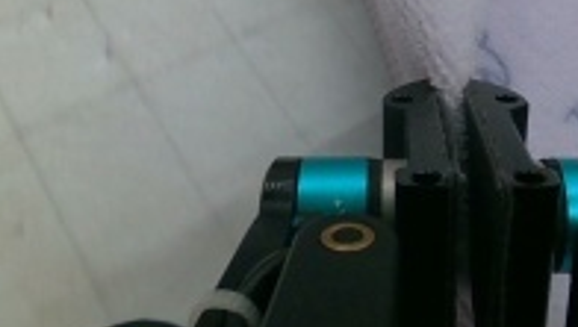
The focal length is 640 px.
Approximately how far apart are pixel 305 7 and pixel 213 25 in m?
0.018

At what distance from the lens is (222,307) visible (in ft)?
0.222

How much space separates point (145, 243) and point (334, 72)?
0.149 feet

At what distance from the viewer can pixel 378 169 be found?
81 mm

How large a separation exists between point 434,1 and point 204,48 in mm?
44

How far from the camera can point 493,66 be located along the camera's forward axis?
4.52 inches

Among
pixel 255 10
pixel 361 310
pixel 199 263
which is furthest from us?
pixel 255 10

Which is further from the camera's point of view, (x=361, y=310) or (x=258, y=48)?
(x=258, y=48)

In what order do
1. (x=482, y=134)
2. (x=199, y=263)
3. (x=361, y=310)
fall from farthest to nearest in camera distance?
(x=199, y=263)
(x=482, y=134)
(x=361, y=310)

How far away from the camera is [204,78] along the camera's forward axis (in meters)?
0.119

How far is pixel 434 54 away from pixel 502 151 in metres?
0.030

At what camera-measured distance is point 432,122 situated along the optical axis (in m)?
0.087

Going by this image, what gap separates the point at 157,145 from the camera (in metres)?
0.113

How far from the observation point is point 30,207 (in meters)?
0.108

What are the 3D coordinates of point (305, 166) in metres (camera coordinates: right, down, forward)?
(0.002, 0.000, 0.083)

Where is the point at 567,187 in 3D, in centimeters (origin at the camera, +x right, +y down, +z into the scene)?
(3.4, 0.3, 7.6)

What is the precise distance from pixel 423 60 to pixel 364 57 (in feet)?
0.050

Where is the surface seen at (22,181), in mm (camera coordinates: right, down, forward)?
(-42, 2, 110)

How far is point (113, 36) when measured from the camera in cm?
12.2

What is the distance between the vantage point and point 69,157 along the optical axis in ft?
0.366

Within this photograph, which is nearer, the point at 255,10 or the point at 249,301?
the point at 249,301

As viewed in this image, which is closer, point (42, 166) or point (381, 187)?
point (381, 187)
